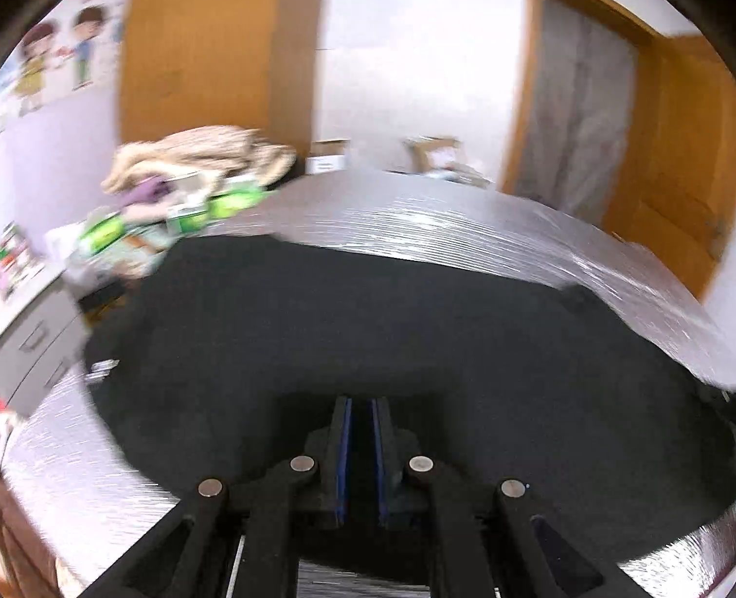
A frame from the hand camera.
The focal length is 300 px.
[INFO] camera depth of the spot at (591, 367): 14.7 centimeters
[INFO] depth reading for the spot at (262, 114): 82.3 centimeters
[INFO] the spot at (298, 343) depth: 14.8 centimeters
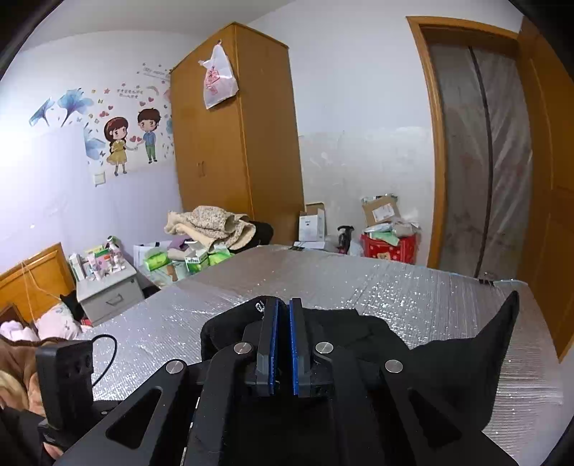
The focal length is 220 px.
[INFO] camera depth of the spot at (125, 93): 103.2 centimeters
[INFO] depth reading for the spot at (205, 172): 134.0 centimeters
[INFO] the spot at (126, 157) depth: 121.2 centimeters
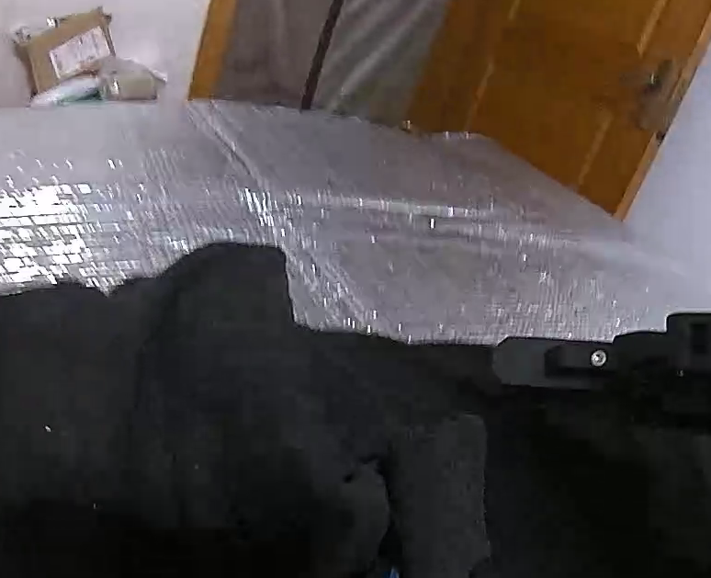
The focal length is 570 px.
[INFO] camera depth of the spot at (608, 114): 117.1 centimeters
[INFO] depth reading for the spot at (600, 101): 119.1 centimeters
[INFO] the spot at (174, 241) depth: 30.8 centimeters
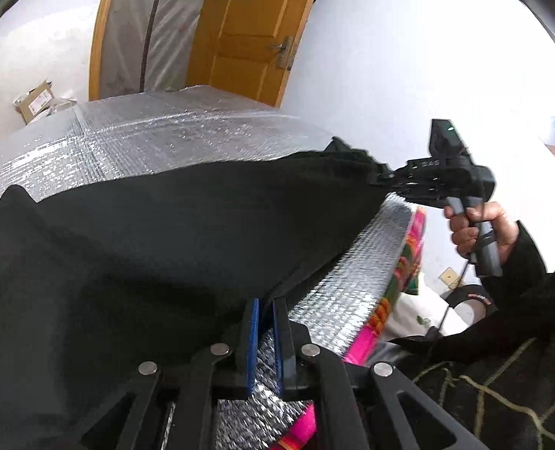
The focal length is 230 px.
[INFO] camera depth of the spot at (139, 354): 7.9 centimeters
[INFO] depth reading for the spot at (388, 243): 23.1 centimeters
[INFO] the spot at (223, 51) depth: 115.3 centimeters
